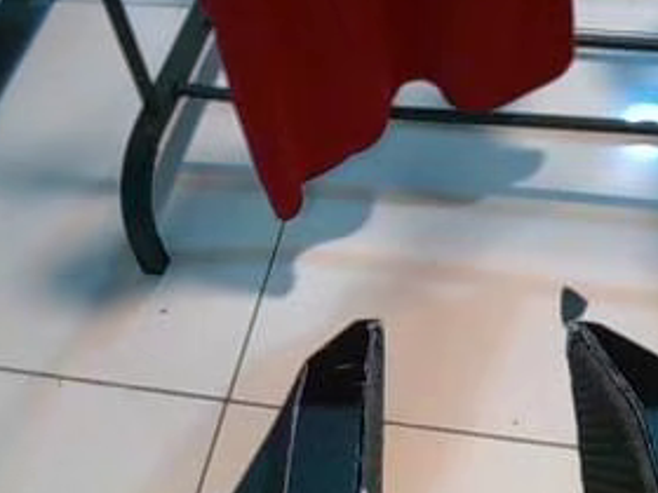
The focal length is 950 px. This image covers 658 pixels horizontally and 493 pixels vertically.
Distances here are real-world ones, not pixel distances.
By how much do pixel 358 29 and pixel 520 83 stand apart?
169mm

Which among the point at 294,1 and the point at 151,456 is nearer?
the point at 294,1

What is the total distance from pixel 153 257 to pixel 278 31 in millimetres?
333

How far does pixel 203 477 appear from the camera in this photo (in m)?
0.84

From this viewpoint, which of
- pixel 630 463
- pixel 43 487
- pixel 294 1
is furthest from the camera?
pixel 43 487

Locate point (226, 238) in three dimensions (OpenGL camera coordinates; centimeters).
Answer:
(-10.5, 1.0, -98.8)

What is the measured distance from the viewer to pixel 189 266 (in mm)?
972

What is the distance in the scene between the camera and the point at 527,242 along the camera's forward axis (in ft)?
3.04

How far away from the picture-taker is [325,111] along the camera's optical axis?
2.552ft

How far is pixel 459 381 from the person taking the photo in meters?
0.85

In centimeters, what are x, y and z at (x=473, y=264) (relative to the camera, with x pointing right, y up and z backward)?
(14.3, -1.6, -92.3)

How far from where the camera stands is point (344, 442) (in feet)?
0.27

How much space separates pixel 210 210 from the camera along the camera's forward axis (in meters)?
1.01

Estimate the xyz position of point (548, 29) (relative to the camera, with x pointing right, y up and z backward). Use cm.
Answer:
(18.9, 18.8, -79.2)

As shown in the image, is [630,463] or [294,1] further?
[294,1]

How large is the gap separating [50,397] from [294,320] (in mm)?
240

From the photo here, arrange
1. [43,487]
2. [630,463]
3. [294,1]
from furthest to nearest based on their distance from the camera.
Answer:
[43,487]
[294,1]
[630,463]

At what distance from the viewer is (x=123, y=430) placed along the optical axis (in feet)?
2.89

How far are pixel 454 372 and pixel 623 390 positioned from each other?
2.572ft

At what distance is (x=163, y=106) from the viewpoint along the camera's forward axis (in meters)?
0.93

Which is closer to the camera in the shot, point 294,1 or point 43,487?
point 294,1

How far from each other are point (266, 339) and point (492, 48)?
0.35 meters

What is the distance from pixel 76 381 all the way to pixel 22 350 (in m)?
0.07
